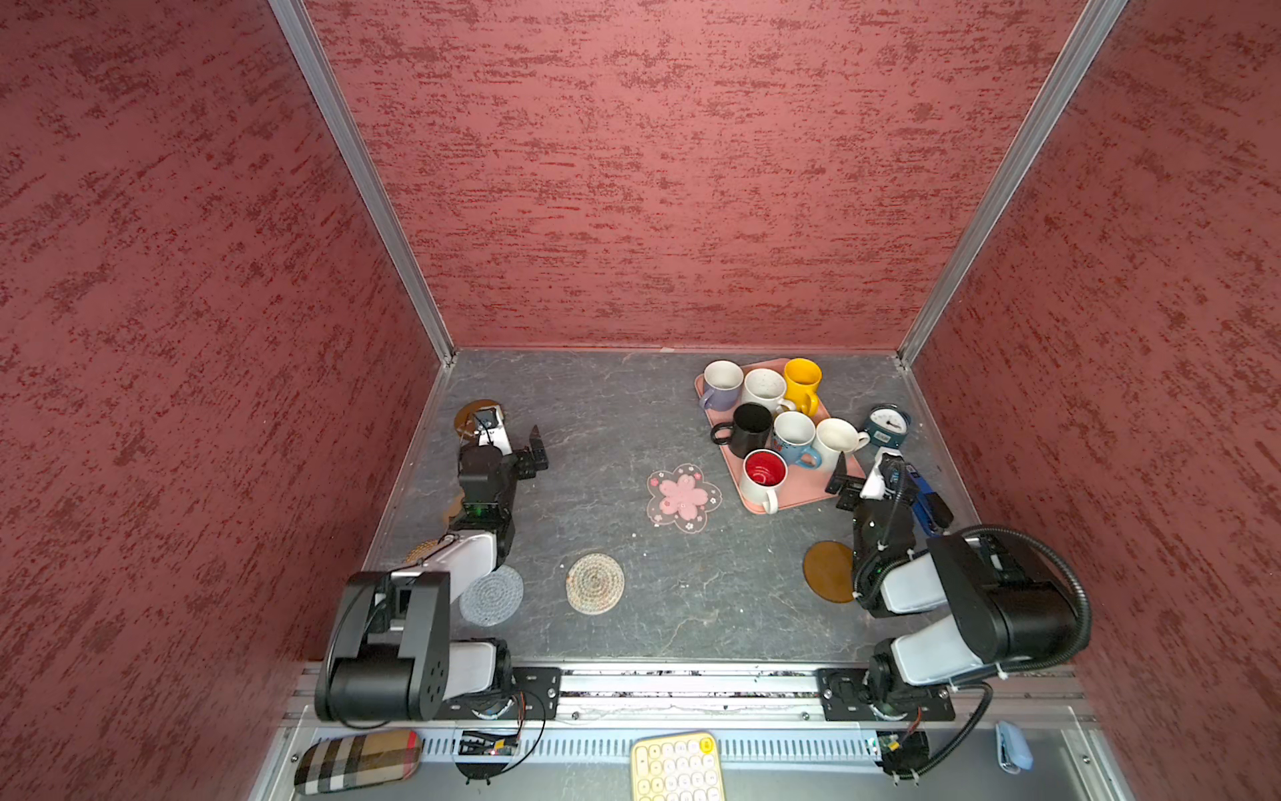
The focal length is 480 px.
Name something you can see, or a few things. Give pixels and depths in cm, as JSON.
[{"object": "plaid glasses case", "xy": [342, 760], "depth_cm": 68.0}]
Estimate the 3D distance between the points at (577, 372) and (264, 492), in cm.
66.1
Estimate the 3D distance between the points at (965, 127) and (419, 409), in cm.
127.5
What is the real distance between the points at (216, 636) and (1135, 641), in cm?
124.8
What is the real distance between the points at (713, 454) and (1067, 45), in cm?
89.7
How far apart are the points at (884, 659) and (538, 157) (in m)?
0.99
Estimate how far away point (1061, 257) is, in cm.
80.3
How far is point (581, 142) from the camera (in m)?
0.86
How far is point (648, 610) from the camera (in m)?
0.84
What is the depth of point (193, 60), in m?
0.59
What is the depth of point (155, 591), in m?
0.55
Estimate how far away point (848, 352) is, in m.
1.26
